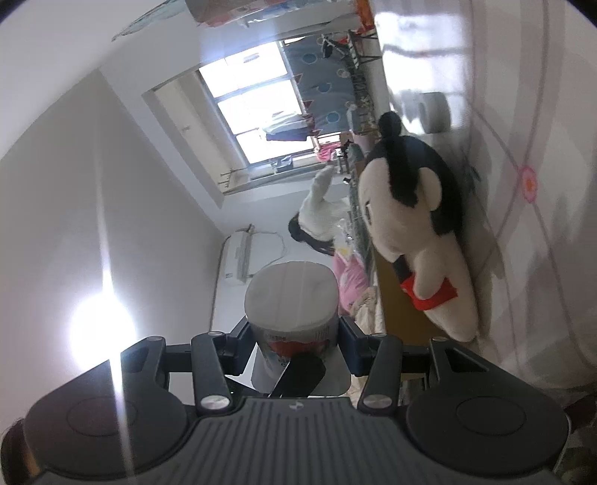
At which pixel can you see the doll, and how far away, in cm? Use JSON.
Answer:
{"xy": [410, 223], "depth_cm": 20.9}

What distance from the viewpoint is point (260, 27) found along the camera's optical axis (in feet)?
5.78

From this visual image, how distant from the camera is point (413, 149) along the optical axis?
216 mm

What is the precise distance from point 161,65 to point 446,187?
2.84m

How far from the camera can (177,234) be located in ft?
10.34

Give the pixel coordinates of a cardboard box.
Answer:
[395,298]

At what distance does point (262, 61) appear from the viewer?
314.2 cm

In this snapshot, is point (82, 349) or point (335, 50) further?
point (335, 50)

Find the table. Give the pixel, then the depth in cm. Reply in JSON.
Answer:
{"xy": [522, 261], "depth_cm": 11.6}

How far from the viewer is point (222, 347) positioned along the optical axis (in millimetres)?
97

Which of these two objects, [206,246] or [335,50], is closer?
[335,50]

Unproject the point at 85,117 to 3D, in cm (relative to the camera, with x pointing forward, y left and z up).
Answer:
(182.2, 201.1, 130.1)

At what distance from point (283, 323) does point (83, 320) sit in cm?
244.8

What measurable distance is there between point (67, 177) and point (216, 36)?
1766mm

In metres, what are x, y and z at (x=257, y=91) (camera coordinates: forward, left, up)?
(3.520, 0.588, 2.368)

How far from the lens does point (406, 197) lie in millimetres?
208

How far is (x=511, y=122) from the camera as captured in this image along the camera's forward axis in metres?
0.10

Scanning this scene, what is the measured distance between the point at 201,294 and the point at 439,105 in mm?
3591

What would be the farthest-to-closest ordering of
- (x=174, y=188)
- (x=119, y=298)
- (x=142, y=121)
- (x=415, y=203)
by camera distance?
(x=174, y=188) → (x=142, y=121) → (x=119, y=298) → (x=415, y=203)

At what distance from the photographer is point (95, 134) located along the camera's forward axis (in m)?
1.98
